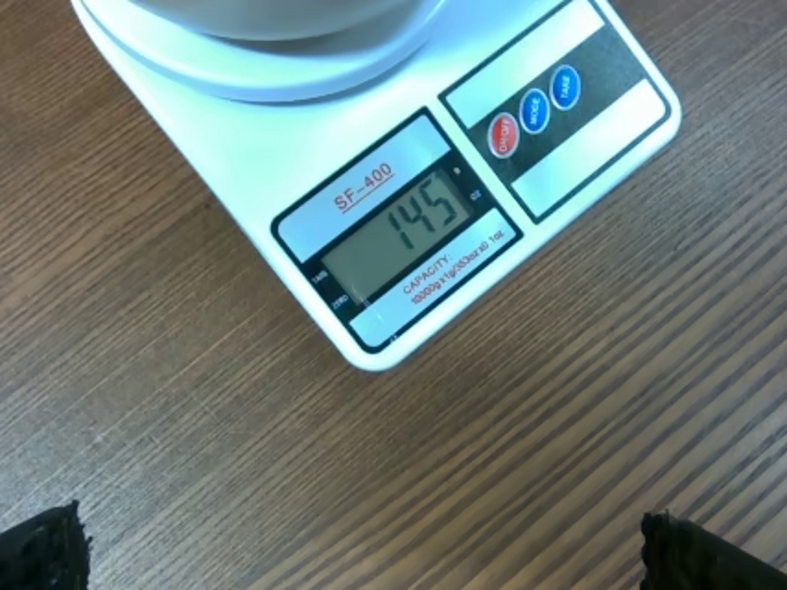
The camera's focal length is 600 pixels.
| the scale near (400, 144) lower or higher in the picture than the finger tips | Higher |
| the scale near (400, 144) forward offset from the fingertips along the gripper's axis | 13.7 cm |
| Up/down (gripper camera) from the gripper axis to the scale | Up |
